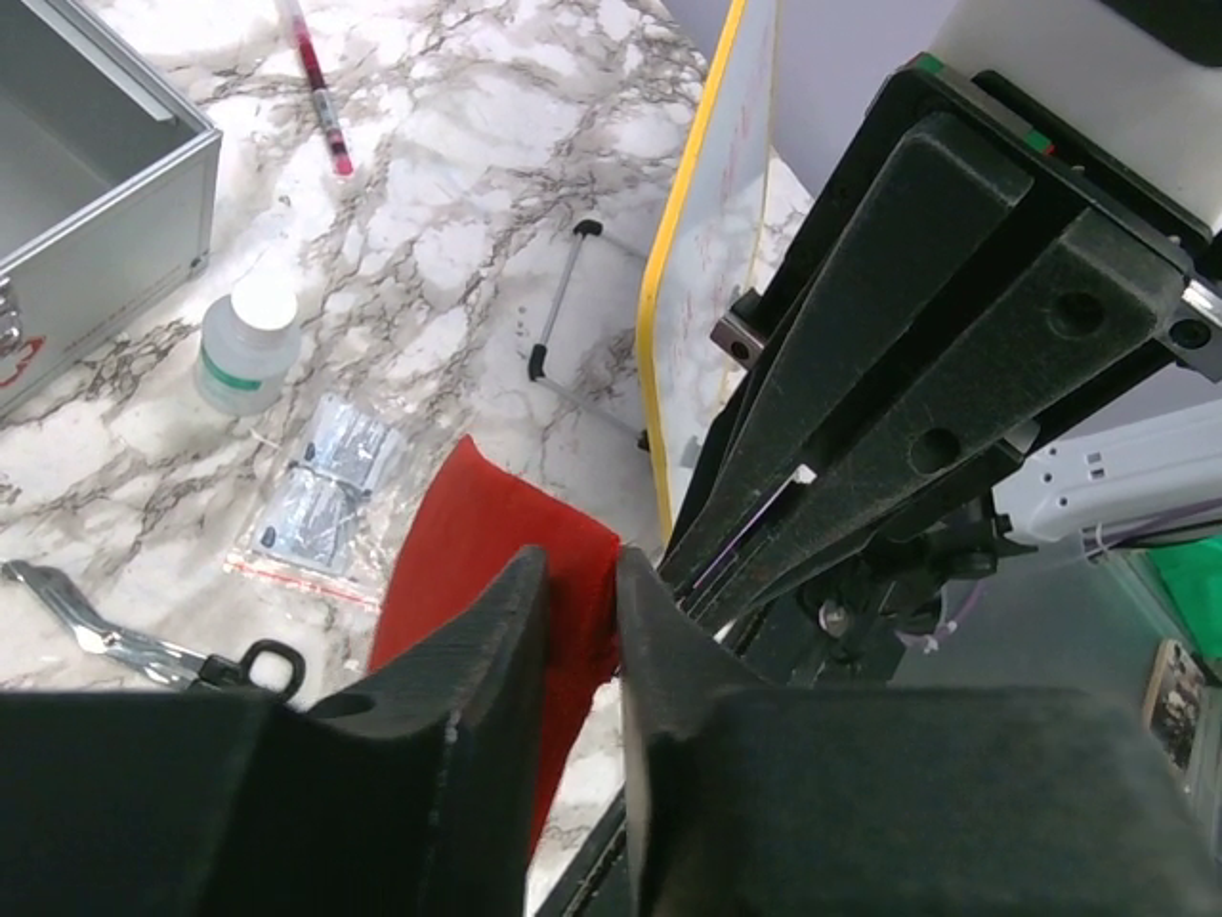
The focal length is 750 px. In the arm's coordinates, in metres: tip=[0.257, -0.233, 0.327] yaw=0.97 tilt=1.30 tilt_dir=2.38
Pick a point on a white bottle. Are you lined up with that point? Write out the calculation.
White bottle: at (249, 335)
Spot straight below the gripper: (583, 562)
Offset right in the picture ≈ -0.066 m
Offset up in the picture ≈ 0.149 m
Picture right, in the arm's axes = (cos(yaw), sin(yaw)) = (cos(0.97), sin(0.97)) = (0.565, 0.825)
Picture up, in the arm's axes = (-sin(yaw), cos(yaw)) = (-0.825, 0.565)
Move = offset right * picture right + offset up * picture up = -0.066 * (0.565, 0.825) + 0.149 * (-0.825, 0.565) = (-0.160, 0.030) m
Goal = tip + move = (0.257, -0.233) + (-0.160, 0.030) = (0.097, -0.203) m
Length of the move = sqrt((-0.160)^2 + 0.030^2) = 0.163 m
Lined up (within 0.02 m)? 0.163 >= 0.02, so no
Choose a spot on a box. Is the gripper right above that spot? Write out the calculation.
Box: at (107, 157)
Spot straight below the gripper: (583, 562)
Offset right in the picture ≈ -0.148 m
Offset up in the picture ≈ 0.260 m
Picture right, in the arm's axes = (cos(yaw), sin(yaw)) = (cos(0.97), sin(0.97)) = (0.565, 0.825)
Picture up, in the arm's axes = (-sin(yaw), cos(yaw)) = (-0.825, 0.565)
Move = offset right * picture right + offset up * picture up = -0.148 * (0.565, 0.825) + 0.260 * (-0.825, 0.565) = (-0.298, 0.025) m
Goal = tip + move = (0.257, -0.233) + (-0.298, 0.025) = (-0.041, -0.208) m
Length of the move = sqrt((-0.298)^2 + 0.025^2) = 0.299 m
Lined up (within 0.02 m)? 0.299 >= 0.02, so no
